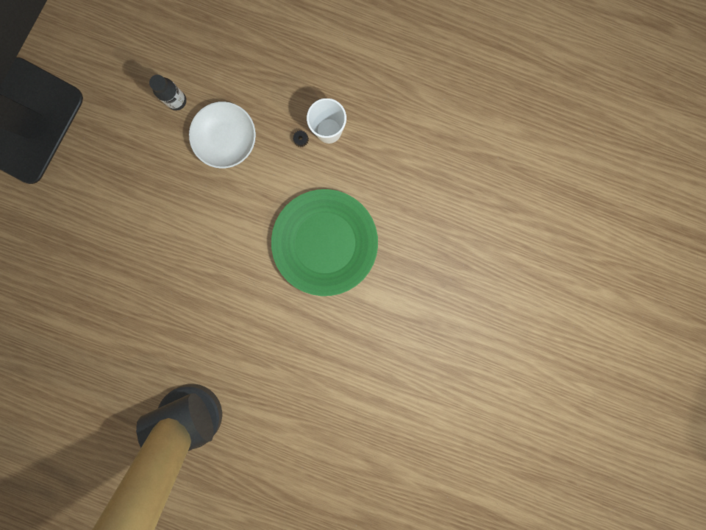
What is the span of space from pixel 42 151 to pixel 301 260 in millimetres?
569

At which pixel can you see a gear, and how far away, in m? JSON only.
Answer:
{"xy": [298, 136], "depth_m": 1.090}

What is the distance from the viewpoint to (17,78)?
3.603ft

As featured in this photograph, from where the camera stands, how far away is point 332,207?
109.7cm

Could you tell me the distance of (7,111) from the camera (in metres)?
1.00

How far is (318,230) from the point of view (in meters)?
1.10

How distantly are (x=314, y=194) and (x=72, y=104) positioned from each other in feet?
1.72

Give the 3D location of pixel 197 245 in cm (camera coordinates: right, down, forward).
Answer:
(-31.7, -4.0, 110.6)

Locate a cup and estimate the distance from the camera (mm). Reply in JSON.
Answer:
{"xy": [326, 120], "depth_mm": 1103}

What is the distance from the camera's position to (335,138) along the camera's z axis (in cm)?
104.9

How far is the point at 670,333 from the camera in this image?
110.4 cm

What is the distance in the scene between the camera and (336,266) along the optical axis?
1.10 m

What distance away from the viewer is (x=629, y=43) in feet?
3.63

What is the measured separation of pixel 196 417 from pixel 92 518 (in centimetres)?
36.5

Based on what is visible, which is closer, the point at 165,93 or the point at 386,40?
the point at 165,93

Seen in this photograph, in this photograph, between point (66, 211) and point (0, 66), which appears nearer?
point (0, 66)

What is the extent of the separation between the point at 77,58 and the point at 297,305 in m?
0.67

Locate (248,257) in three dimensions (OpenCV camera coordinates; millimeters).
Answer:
(-214, -16, 1106)
